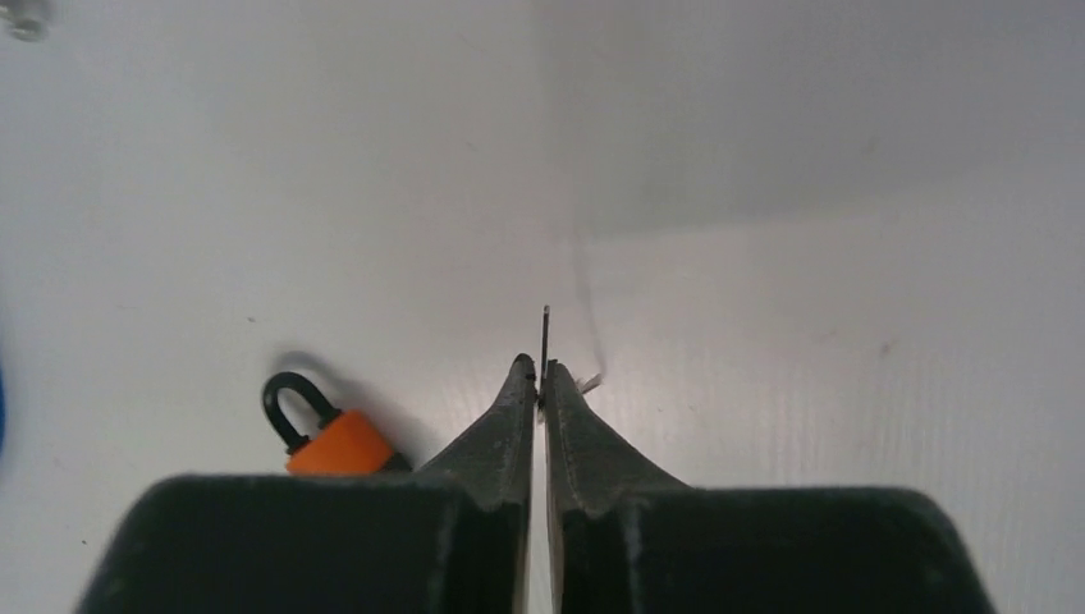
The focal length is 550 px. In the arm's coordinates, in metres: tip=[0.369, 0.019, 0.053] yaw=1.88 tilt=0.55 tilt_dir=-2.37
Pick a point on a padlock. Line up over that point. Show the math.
Padlock: at (348, 450)
Spot straight below the gripper: (578, 305)
Gap right in the image: about -0.086 m
Gap up in the image: about -0.064 m
Image right, in the arm's axes = (cos(yaw), sin(yaw)) = (cos(1.88), sin(1.88)) = (-0.304, 0.953)
Image up, in the arm's axes = (-sin(yaw), cos(yaw)) = (-0.953, -0.304)
Move = gap right * image right + gap up * image up = -0.086 * (-0.304, 0.953) + (-0.064) * (-0.953, -0.304) = (0.087, -0.063) m
Goal = tip + move = (0.369, 0.019) + (0.087, -0.063) = (0.456, -0.044) m
Length of the move = sqrt(0.087^2 + (-0.063)^2) = 0.107 m
Already lined up (within 0.02 m)? 0.107 >= 0.02, so no
